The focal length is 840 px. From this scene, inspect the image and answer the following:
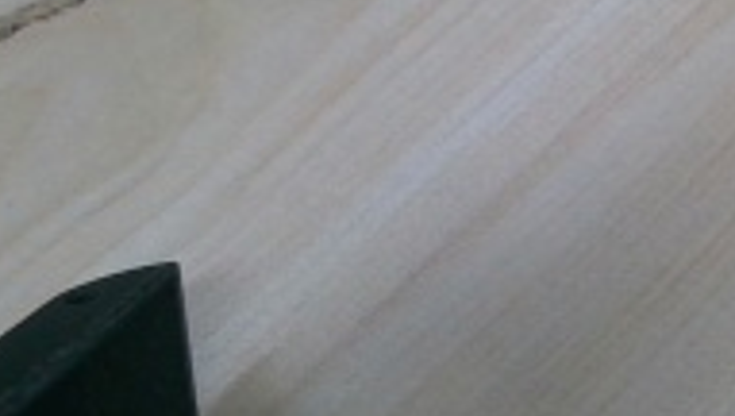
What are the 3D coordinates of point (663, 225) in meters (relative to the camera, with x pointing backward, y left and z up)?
(-0.106, -0.039, -0.002)

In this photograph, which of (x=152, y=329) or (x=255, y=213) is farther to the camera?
(x=255, y=213)

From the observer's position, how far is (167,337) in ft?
0.281

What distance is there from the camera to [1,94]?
0.433 feet

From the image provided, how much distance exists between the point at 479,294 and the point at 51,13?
81mm

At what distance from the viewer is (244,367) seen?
10.6cm

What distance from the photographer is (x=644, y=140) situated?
11.3 cm

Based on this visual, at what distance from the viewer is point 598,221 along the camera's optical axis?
0.354ft

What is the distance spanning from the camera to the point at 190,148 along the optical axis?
0.402 feet

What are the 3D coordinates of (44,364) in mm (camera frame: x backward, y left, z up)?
(-71, 25, -12)

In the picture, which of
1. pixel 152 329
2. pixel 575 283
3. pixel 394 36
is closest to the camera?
pixel 152 329

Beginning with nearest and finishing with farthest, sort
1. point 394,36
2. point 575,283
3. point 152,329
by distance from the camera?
point 152,329 → point 575,283 → point 394,36

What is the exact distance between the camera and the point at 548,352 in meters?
0.100

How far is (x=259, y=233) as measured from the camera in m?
0.114

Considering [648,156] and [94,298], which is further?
[648,156]

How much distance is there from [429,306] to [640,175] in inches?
1.34

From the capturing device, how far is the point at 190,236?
116mm

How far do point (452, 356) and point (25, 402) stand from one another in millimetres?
50

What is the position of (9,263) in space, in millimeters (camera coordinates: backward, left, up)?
(-118, 46, -7)

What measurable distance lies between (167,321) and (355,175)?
0.127 feet

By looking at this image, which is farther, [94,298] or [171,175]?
[171,175]

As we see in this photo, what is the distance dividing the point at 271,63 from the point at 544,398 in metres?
0.064

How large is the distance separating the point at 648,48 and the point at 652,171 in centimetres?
2.2
